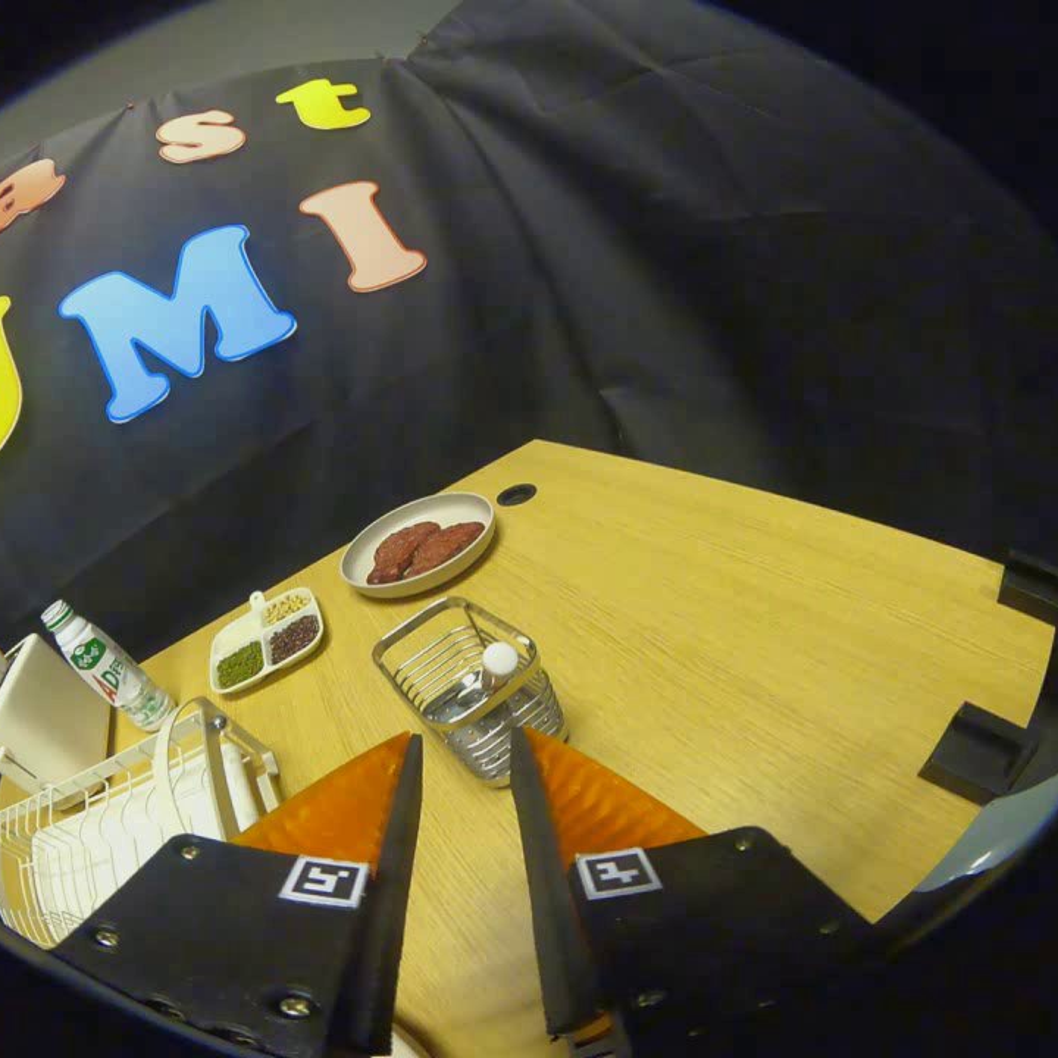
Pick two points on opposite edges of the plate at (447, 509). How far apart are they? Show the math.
True size ≈ 20.6 cm
Edges: (346, 582), (492, 509)
Apparent size = sqrt((492 - 346)^2 + (582 - 509)^2) = 163 px
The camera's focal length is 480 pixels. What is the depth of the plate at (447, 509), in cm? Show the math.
Depth = focal length * true size / apparent size = 480 * 20.6 / 163 = 60.7 cm
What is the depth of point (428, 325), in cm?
81.1
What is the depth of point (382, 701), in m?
0.384
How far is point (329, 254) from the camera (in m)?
0.691
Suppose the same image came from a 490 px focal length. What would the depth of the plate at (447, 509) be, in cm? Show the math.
Depth = focal length * true size / apparent size = 490 * 20.6 / 163 = 61.9 cm
